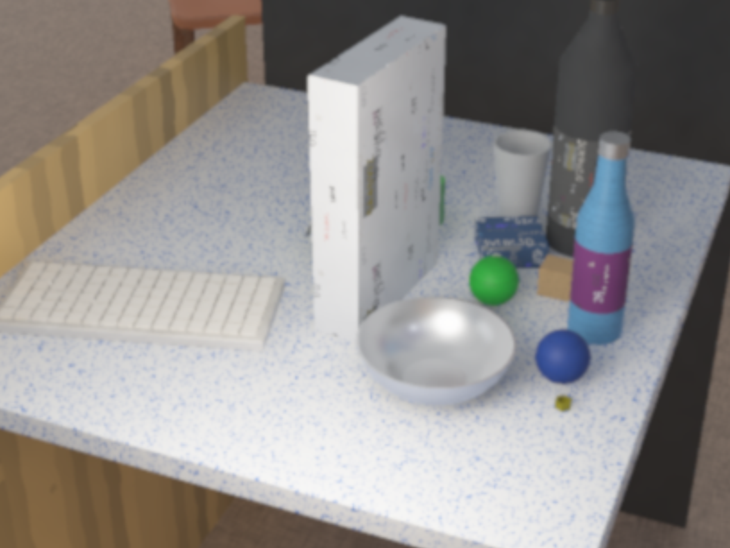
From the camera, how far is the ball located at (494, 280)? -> 4.5 feet
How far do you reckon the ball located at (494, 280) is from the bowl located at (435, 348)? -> 0.4 feet
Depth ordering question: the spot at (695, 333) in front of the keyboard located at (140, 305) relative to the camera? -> No
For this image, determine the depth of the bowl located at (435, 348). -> 4.4 feet
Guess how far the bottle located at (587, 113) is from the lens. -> 4.6 feet
